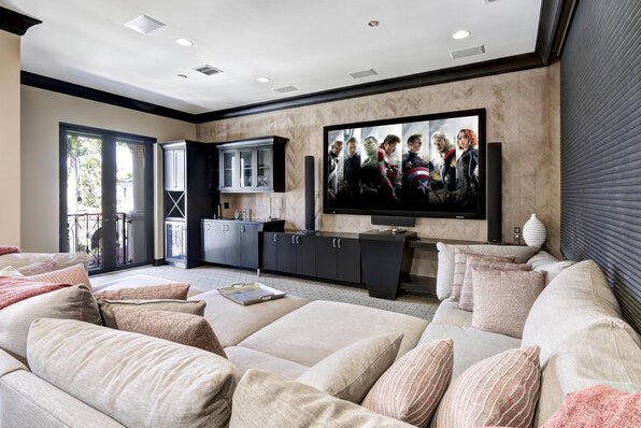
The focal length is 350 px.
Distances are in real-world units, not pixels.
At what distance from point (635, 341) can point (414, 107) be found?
4.15 meters

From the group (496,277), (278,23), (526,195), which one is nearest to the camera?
(496,277)

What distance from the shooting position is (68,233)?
5244 millimetres

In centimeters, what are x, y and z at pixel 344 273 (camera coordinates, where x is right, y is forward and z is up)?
(33, 478, -81)

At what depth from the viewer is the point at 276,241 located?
5.46 meters

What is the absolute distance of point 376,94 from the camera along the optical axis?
4954 millimetres

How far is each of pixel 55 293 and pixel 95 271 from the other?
5080mm

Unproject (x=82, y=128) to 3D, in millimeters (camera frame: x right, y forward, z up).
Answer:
(-3552, 5289, 1279)

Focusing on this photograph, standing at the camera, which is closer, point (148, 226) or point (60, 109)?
point (60, 109)

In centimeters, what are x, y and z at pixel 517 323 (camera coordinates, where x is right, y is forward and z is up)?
(113, 199, -62)

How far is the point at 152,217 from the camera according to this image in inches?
248

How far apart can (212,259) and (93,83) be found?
321 cm

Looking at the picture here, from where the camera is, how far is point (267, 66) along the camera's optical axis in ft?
14.2

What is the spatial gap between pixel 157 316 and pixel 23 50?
14.1 ft

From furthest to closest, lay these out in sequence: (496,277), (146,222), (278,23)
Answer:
(146,222), (278,23), (496,277)

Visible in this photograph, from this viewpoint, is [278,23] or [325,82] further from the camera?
[325,82]

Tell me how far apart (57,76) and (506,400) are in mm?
6004

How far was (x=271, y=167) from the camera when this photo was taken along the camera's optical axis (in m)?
5.75

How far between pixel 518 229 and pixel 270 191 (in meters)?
3.67

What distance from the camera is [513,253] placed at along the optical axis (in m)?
2.77

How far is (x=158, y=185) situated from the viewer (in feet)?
20.9

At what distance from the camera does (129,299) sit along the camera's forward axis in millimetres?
1565

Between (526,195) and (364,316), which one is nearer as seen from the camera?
(364,316)
